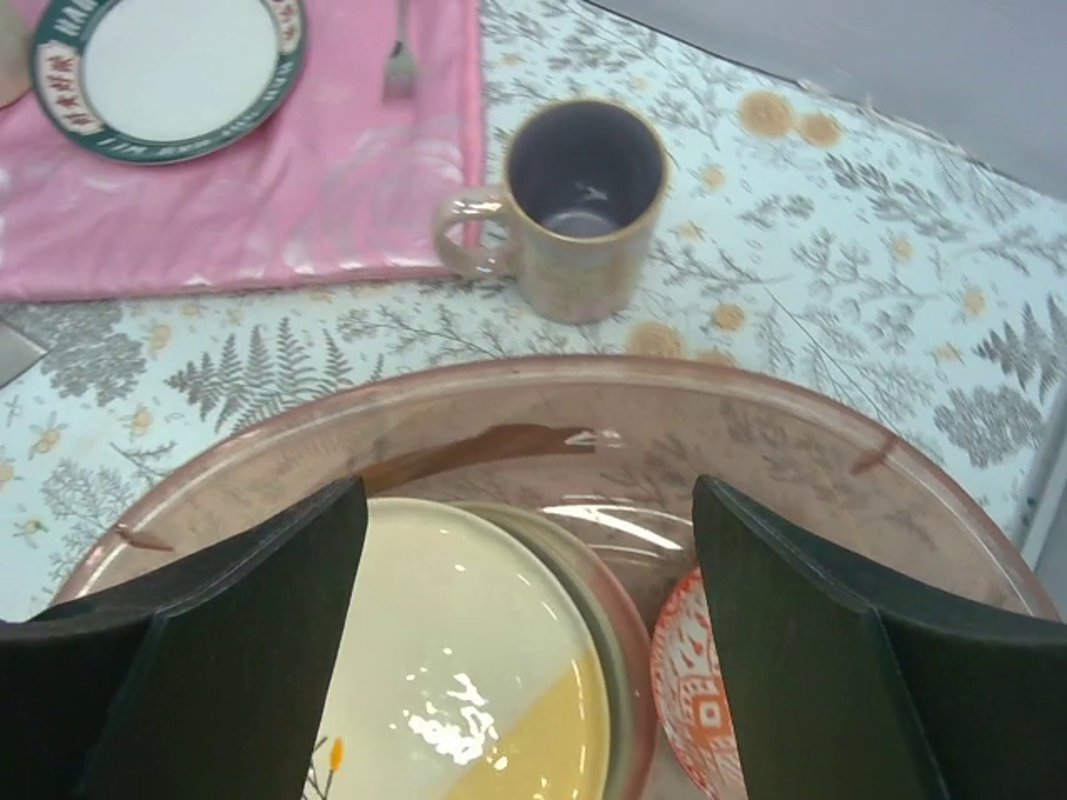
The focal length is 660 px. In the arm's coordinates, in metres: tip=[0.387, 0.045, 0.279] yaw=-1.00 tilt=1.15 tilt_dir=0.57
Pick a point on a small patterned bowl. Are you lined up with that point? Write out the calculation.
Small patterned bowl: pixel (687, 679)
Spot straight below the gripper: (535, 548)
Error right in the image ≈ 0.064 m
Error up in the image ≈ -0.056 m
Image right, in the arm's axes = (cos(yaw), sin(yaw)) = (cos(-1.00), sin(-1.00)) = (0.540, -0.841)
Image up, in the arm's axes = (-sin(yaw), cos(yaw)) = (0.841, 0.540)
Move = error right × image right + error up × image up = 0.064 × (0.540, -0.841) + (-0.056) × (0.841, 0.540) = (-0.013, -0.084) m
Goal = tip + move = (0.387, 0.045) + (-0.013, -0.084) = (0.374, -0.039) m
Distance to move = √((-0.013)² + (-0.084)²) = 0.085 m
Lined up (within 0.02 m)? 0.085 ≥ 0.02, so no
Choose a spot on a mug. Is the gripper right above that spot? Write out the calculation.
Mug: pixel (576, 200)
Spot straight below the gripper: (535, 548)
Error right in the image ≈ 0.026 m
Error up in the image ≈ 0.221 m
Image right, in the arm's axes = (cos(yaw), sin(yaw)) = (cos(-1.00), sin(-1.00)) = (0.540, -0.841)
Image up, in the arm's axes = (-sin(yaw), cos(yaw)) = (0.841, 0.540)
Move = error right × image right + error up × image up = 0.026 × (0.540, -0.841) + 0.221 × (0.841, 0.540) = (0.200, 0.097) m
Goal = tip + move = (0.387, 0.045) + (0.200, 0.097) = (0.587, 0.142) m
Distance to move = √(0.200² + 0.097²) = 0.222 m
Lined up (within 0.02 m)? 0.222 ≥ 0.02, so no
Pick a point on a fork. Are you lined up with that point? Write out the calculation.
Fork: pixel (397, 87)
Spot straight below the gripper: (535, 548)
Error right in the image ≈ -0.103 m
Error up in the image ≈ 0.334 m
Image right, in the arm's axes = (cos(yaw), sin(yaw)) = (cos(-1.00), sin(-1.00)) = (0.540, -0.841)
Image up, in the arm's axes = (-sin(yaw), cos(yaw)) = (0.841, 0.540)
Move = error right × image right + error up × image up = -0.103 × (0.540, -0.841) + 0.334 × (0.841, 0.540) = (0.225, 0.267) m
Goal = tip + move = (0.387, 0.045) + (0.225, 0.267) = (0.612, 0.312) m
Distance to move = √(0.225² + 0.267²) = 0.349 m
Lined up (within 0.02 m)? 0.349 ≥ 0.02, so no
